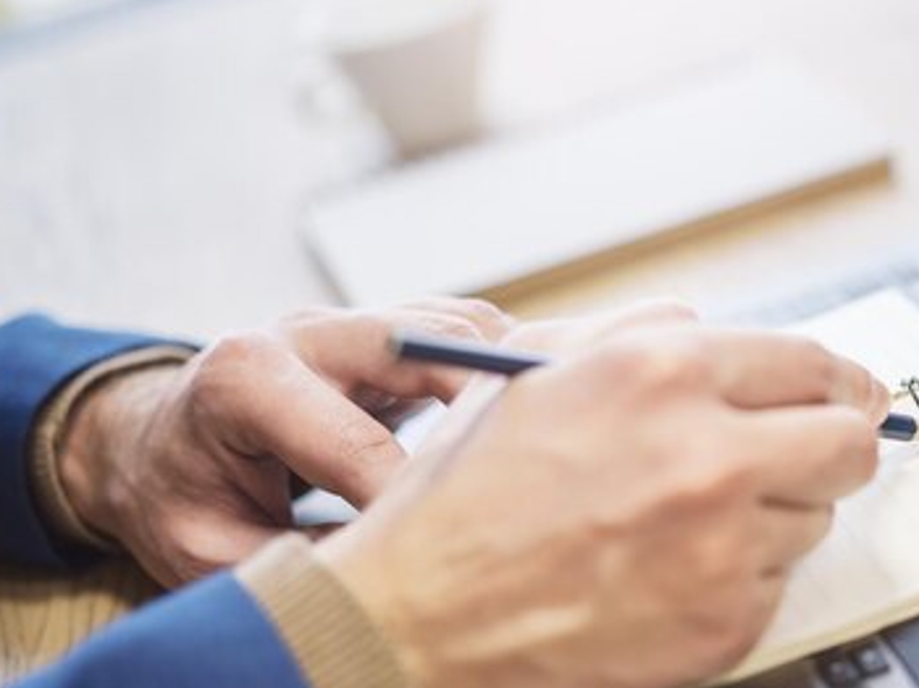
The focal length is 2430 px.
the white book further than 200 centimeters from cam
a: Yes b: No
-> b
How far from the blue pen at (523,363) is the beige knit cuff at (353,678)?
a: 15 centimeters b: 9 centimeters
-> b
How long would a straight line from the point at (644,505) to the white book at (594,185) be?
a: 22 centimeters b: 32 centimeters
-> b
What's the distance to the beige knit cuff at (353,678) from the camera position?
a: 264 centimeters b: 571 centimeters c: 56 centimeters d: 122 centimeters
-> c
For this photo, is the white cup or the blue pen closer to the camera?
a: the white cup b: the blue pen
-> b
